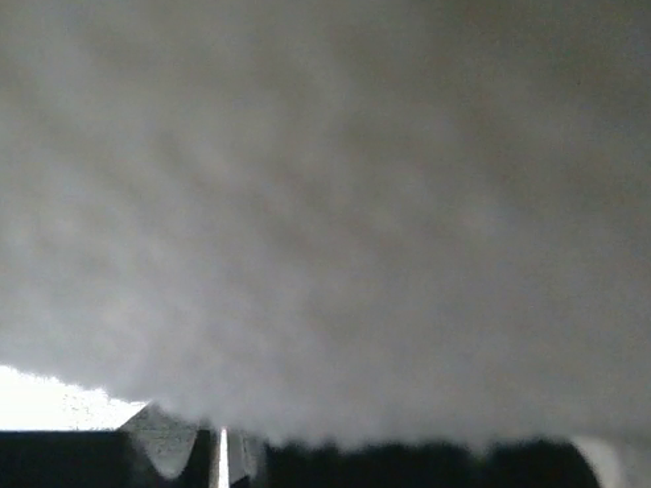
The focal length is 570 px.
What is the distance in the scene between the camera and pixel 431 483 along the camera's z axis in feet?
0.108

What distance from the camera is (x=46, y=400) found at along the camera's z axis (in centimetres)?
22.4

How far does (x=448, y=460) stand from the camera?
3.5 centimetres

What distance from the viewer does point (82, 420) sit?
0.234 m

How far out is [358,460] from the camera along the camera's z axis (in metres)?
0.035

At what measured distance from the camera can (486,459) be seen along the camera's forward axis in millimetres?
36

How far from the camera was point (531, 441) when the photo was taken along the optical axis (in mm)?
35

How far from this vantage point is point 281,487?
0.037m
